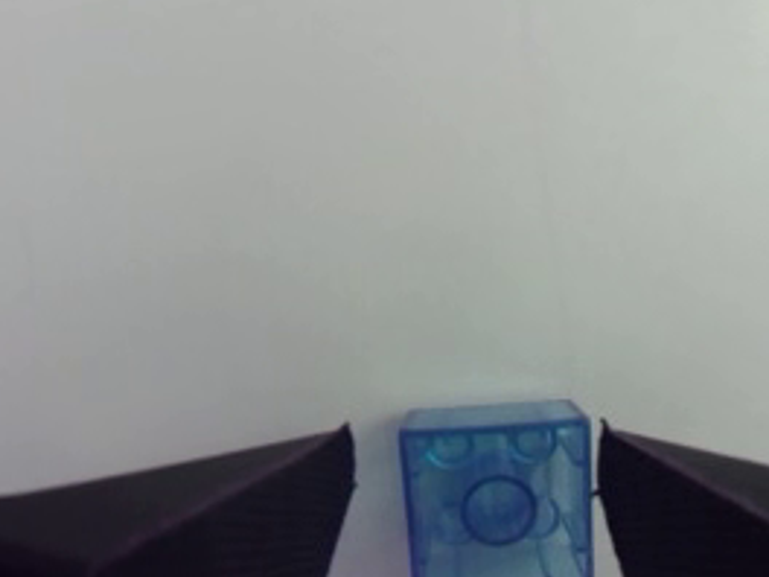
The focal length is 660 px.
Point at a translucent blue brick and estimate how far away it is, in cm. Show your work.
Location: (496, 461)
Edge pixels: (409, 505), (589, 494)
Size in the image = sqrt((589 - 409)**2 + (505 - 494)**2) = 180 px
Physical size ~ 3.1 cm
Depth = focal length * physical size / size in the image = 660 * 3.1 / 180 = 11.4 cm
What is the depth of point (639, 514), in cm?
8.7
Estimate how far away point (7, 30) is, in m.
0.126
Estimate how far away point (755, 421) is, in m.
0.128
